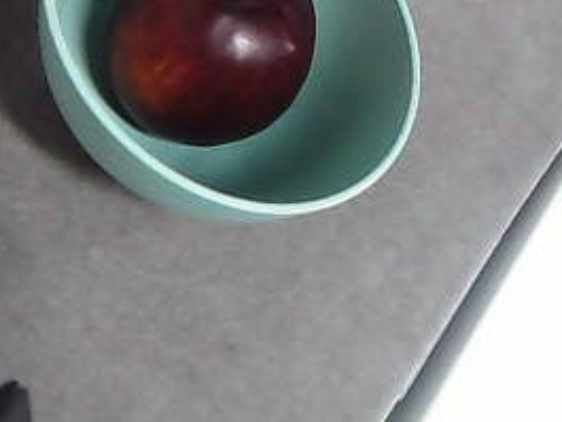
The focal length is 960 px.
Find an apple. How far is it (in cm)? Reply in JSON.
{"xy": [213, 28], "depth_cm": 28.0}
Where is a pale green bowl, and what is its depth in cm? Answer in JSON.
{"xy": [344, 130], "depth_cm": 32.0}
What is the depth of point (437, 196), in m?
0.376
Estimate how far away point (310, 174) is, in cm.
31.1
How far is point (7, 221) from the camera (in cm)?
29.5
